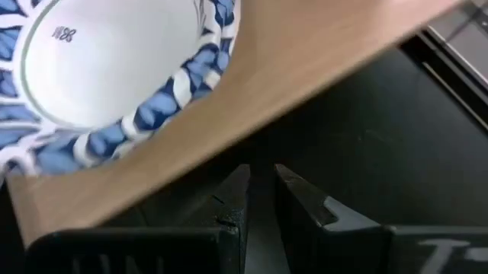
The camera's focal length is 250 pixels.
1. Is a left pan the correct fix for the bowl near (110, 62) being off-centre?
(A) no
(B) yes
(B)
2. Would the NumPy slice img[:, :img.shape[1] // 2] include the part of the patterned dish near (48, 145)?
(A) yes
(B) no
(A)
